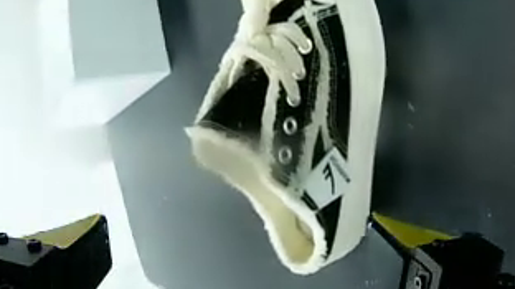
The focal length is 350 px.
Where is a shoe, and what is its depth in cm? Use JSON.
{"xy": [283, 129], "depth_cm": 20.9}
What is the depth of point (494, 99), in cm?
17.4
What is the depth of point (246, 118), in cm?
20.9
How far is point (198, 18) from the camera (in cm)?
42.3
